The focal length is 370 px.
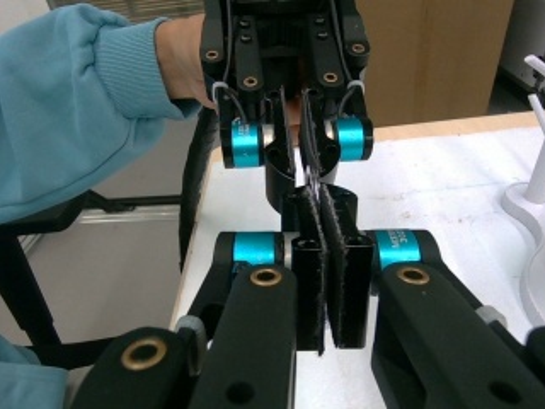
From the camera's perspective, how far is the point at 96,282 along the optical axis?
1410 mm

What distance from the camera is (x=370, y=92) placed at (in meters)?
1.874

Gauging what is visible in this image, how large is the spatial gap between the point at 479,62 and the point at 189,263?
1946mm

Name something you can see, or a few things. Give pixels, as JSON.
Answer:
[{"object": "strip", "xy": [305, 179]}]

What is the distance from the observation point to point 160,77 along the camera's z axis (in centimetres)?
26.4

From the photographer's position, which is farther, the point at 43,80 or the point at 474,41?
the point at 474,41

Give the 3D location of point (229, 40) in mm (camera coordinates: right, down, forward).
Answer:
(-21, -78, 175)

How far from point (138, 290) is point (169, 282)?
0.112m

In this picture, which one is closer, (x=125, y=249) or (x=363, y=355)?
(x=363, y=355)

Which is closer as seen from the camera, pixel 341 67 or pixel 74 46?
pixel 341 67

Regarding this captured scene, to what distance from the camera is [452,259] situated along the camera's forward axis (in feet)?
1.152

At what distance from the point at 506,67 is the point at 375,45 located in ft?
3.640

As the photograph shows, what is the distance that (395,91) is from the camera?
1.864 metres

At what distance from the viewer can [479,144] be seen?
512 mm

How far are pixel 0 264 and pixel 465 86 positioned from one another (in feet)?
6.710

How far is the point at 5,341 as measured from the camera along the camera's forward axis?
469 mm

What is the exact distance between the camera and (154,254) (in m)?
1.490

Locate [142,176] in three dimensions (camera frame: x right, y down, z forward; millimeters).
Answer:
(-700, -151, 1997)
